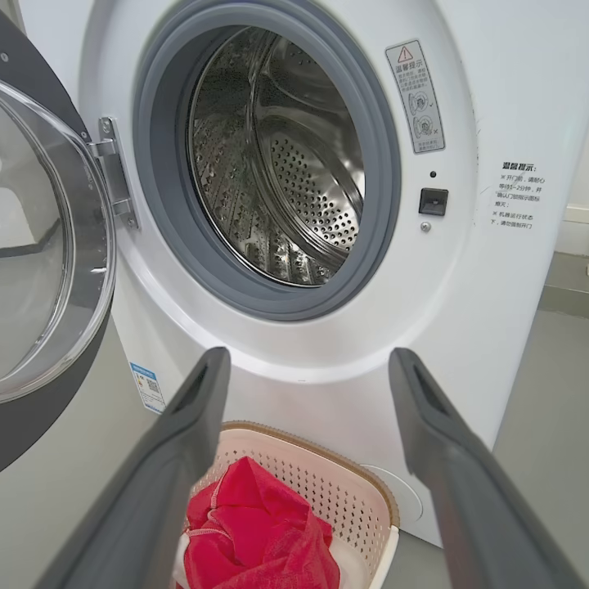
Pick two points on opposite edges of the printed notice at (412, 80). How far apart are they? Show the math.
True span ≈ 8.1 cm
Opposite edges: (402, 43), (433, 151)
Span in pixels = sqrt((433 - 402)^2 + (151 - 43)^2) = 112 px
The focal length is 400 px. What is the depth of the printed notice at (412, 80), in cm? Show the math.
Distance = focal length * true span / span in pixels = 400 * 8.1 / 112 = 28.9 cm
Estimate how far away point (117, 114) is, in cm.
46.4
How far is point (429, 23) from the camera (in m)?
0.27
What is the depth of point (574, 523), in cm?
53.0
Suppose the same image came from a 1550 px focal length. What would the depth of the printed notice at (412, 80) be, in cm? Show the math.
Distance = focal length * true span / span in pixels = 1550 * 8.1 / 112 = 112.1 cm
